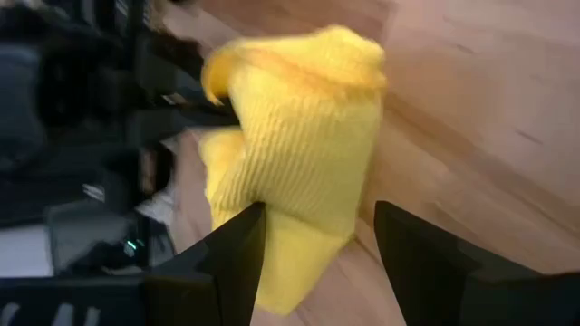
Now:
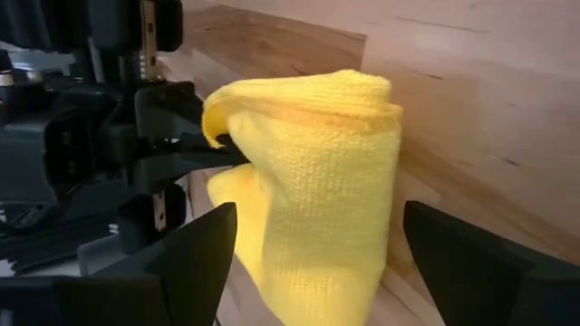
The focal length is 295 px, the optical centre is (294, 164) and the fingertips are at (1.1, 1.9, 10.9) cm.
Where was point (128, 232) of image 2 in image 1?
[115, 188]
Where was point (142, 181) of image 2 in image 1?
[135, 134]
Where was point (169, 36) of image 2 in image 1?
out of view
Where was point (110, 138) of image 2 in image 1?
[104, 82]
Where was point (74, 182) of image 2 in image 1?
[62, 124]
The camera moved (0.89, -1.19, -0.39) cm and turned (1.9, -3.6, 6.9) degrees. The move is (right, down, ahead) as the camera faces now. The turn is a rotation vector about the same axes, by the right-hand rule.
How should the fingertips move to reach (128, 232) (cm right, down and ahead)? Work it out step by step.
In image 1: (115, 188)
Lens distortion: small
With the camera's turn undone = (115, 188) rotated by (-1.9, 3.6, -6.9) degrees = (143, 216)
Parallax in y = 216 − 232 = -16 px
Pixels from centre = 216 − 164 = 52 px
Depth = (focal length × move down − pixels from centre × move ahead) ÷ parallax = (295 × (-1.19) − 52 × (-0.39)) ÷ (-16) = (-351.05 − (-20.28)) ÷ (-16) = -330.77 ÷ (-16) = 20.7 cm
Right of the camera ≈ -11.8 cm
Down from the camera ≈ 4.8 cm
Offset = (right, down, depth) − fingertips = (-11.8, 4.8, 20.7) − (1.1, 1.9, 10.9) = (-12.9, 2.9, 9.8) cm
Would closing now pinch that exact spot? no
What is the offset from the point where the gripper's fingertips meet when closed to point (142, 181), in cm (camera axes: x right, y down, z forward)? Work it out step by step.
In image 1: (135, 134)
Lens distortion: small
With the camera's turn undone = (135, 134) rotated by (-1.9, 3.6, -6.9) degrees = (157, 162)
Parallax in y = 162 − 181 = -19 px
Pixels from centre = 162 − 164 = -2 px
Depth = (focal length × move down − pixels from centre × move ahead) ÷ parallax = (295 × (-1.19) − (-2) × (-0.39)) ÷ (-19) = (-351.05 − 0.78) ÷ (-19) = -351.83 ÷ (-19) = 18.5 cm
Right of the camera = (x − centre x) × depth ÷ focal length = (142 − 294) × 18.5 ÷ 295 = -9.5 cm
Down from the camera = (y − centre y) × depth ÷ focal length = (181 − 164) × 18.5 ÷ 295 = 1.1 cm
Offset = (right, down, depth) − fingertips = (-9.5, 1.1, 18.5) − (1.1, 1.9, 10.9) = (-10.6, -0.8, 7.6) cm
Would closing now pinch that exact spot? no
